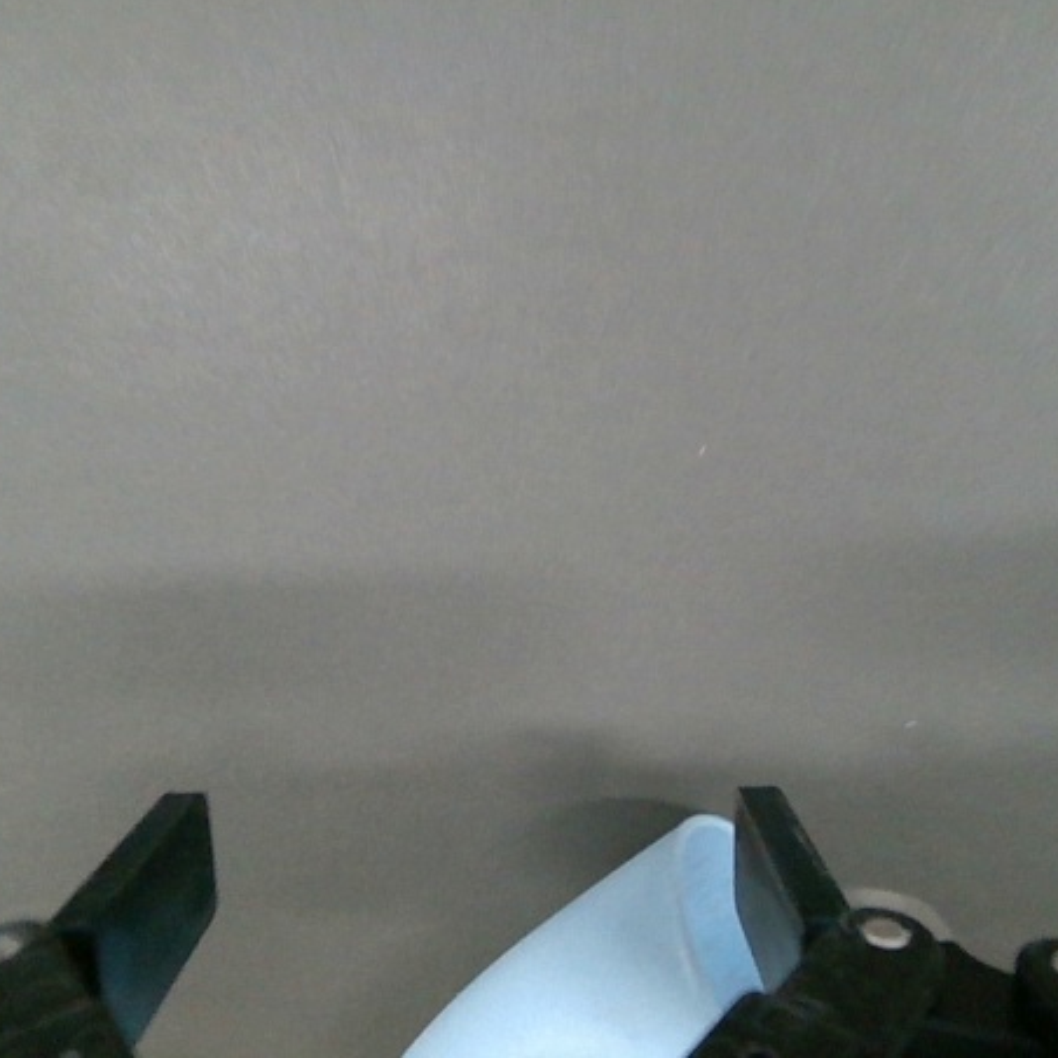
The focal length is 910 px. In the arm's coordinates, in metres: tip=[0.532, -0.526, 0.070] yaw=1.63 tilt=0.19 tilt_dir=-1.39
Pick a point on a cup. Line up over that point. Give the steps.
Cup: pixel (598, 977)
Going straight down, the gripper lands at: (551, 708)
Gap right in the picture: about 0.020 m
Gap up in the picture: about -0.035 m
Picture right, in the arm's axes = (cos(yaw), sin(yaw)) = (cos(1.63), sin(1.63)) = (-0.059, 0.998)
Picture up, in the arm's axes = (-sin(yaw), cos(yaw)) = (-0.998, -0.059)
Move = gap right * picture right + gap up * picture up = 0.020 * (-0.059, 0.998) + (-0.035) * (-0.998, -0.059) = (0.034, 0.022) m
Target = tip + move = (0.532, -0.526) + (0.034, 0.022) = (0.566, -0.504) m
Length of the move = sqrt(0.034^2 + 0.022^2) = 0.040 m
Already lined up (within 0.02 m)? 0.040 >= 0.02, so no
